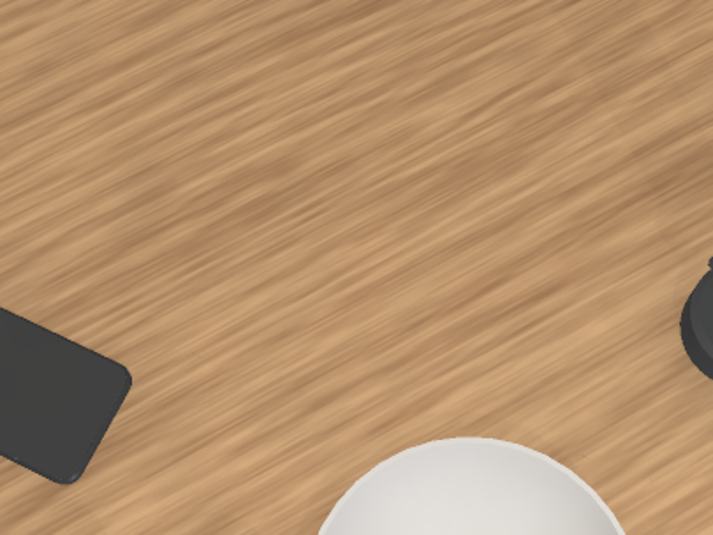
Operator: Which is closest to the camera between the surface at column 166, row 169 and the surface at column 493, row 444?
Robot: surface at column 493, row 444
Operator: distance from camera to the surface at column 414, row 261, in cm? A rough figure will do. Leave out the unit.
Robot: 74
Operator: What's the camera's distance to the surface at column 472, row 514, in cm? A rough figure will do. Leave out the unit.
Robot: 68
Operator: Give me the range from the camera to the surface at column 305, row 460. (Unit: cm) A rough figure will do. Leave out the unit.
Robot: 70
